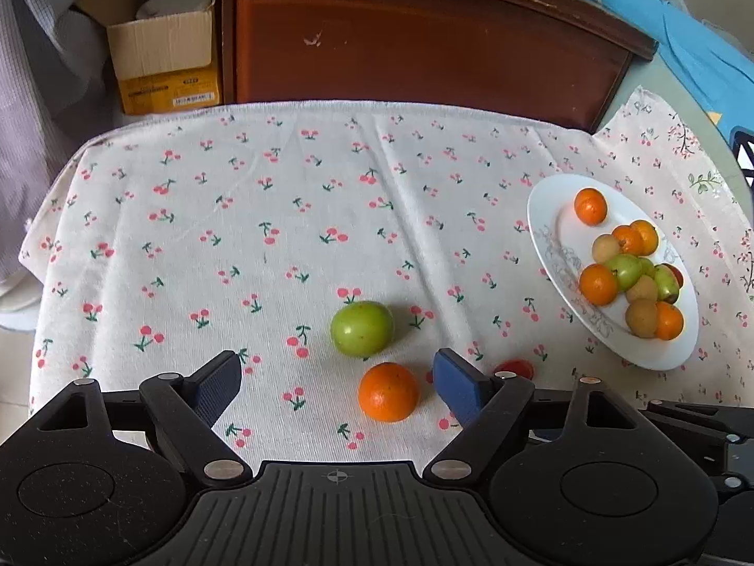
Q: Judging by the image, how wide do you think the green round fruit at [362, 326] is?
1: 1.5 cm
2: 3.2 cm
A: 2
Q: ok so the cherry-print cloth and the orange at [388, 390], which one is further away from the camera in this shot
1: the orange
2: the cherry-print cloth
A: 2
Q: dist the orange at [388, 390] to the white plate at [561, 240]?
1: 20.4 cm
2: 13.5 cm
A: 1
